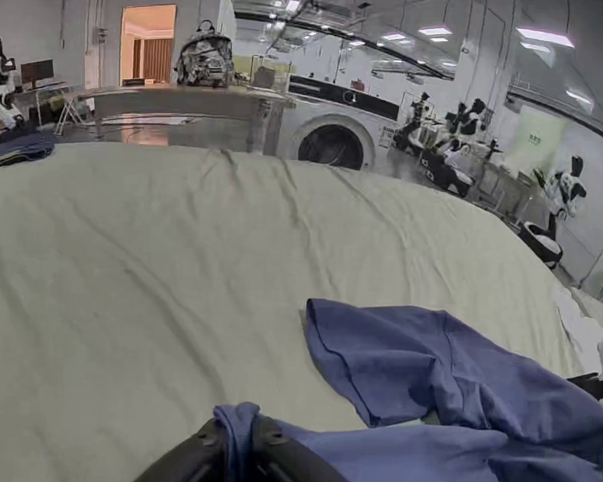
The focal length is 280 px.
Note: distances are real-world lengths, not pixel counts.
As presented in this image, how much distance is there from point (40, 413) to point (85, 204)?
0.37m

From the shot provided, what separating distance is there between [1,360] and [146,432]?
16.4cm

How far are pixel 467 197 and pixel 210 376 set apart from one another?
4999 mm

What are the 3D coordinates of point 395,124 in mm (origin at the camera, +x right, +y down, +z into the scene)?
(509, -617, 1396)

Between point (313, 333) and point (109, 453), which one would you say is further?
point (313, 333)

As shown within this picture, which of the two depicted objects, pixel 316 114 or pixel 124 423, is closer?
pixel 124 423

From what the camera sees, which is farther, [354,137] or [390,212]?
[354,137]

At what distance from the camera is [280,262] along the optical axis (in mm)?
382

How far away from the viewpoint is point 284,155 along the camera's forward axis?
140.9 cm

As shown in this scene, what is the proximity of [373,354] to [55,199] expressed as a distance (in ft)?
1.82

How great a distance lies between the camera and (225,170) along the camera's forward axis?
0.64 m

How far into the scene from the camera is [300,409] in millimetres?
216

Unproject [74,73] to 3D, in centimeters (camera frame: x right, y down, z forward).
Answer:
(-388.6, -347.5, 357.2)

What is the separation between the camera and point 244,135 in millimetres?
1359

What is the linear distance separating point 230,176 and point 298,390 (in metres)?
0.50

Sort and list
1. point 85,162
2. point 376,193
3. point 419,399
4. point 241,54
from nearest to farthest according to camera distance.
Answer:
point 419,399 < point 85,162 < point 376,193 < point 241,54

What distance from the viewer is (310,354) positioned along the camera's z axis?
0.27 m

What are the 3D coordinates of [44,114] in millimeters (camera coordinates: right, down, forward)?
(-4063, -2480, 3150)

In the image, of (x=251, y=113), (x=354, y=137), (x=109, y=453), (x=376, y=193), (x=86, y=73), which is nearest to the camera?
(x=109, y=453)

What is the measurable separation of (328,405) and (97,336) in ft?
0.75

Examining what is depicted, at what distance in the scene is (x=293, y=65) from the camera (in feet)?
20.87

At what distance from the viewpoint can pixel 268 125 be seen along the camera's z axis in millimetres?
1313

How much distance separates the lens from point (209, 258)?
0.35m
